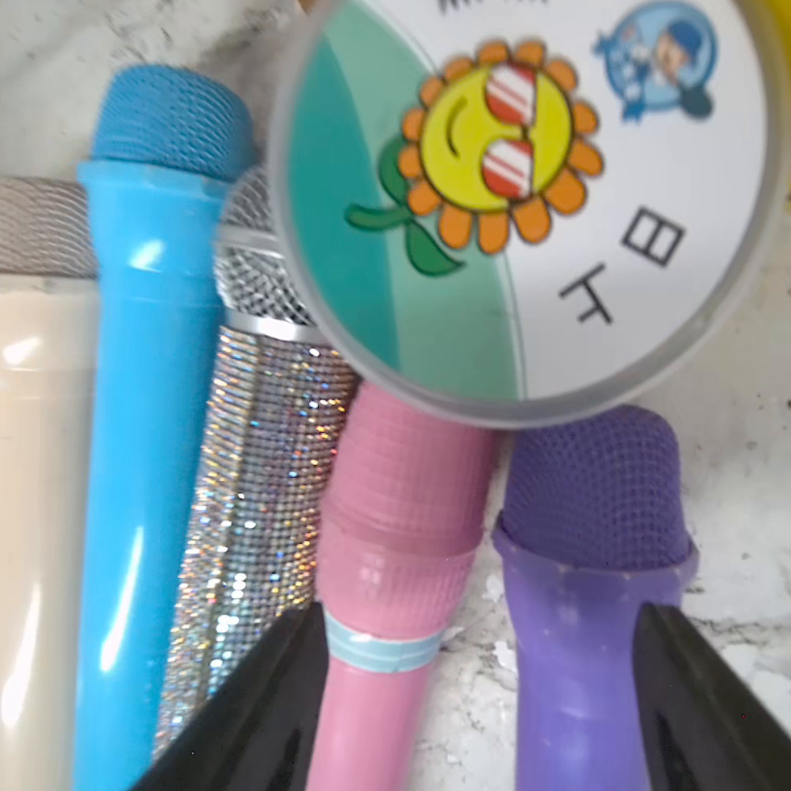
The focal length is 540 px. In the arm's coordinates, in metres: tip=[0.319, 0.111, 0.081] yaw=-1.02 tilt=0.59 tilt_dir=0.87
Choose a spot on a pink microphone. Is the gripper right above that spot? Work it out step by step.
Pink microphone: at (407, 492)
Spot straight below the gripper: (495, 579)
Gap right in the image ≈ -0.021 m
Gap up in the image ≈ 0.019 m
Image right, in the arm's axes = (cos(yaw), sin(yaw)) = (cos(-1.02), sin(-1.02)) = (0.523, -0.852)
Image up, in the arm's axes = (-sin(yaw), cos(yaw)) = (0.852, 0.523)
Move = gap right × image right + gap up × image up = -0.021 × (0.523, -0.852) + 0.019 × (0.852, 0.523) = (0.005, 0.028) m
New position = tip + move = (0.319, 0.111) + (0.005, 0.028) = (0.324, 0.139) m
Distance to move = √(0.005² + 0.028²) = 0.028 m
Lined up (within 0.02 m)? 0.028 ≥ 0.02, so no
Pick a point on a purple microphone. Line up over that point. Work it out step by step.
Purple microphone: at (594, 492)
Spot straight below the gripper: (495, 579)
Gap right in the image ≈ 0.023 m
Gap up in the image ≈ 0.021 m
Image right, in the arm's axes = (cos(yaw), sin(yaw)) = (cos(-1.02), sin(-1.02)) = (0.523, -0.852)
Image up, in the arm's axes = (-sin(yaw), cos(yaw)) = (0.852, 0.523)
Move = gap right × image right + gap up × image up = 0.023 × (0.523, -0.852) + 0.021 × (0.852, 0.523) = (0.030, -0.009) m
New position = tip + move = (0.319, 0.111) + (0.030, -0.009) = (0.349, 0.102) m
Distance to move = √(0.030² + (-0.009)²) = 0.031 m
Already lined up (within 0.02 m)? 0.031 ≥ 0.02, so no
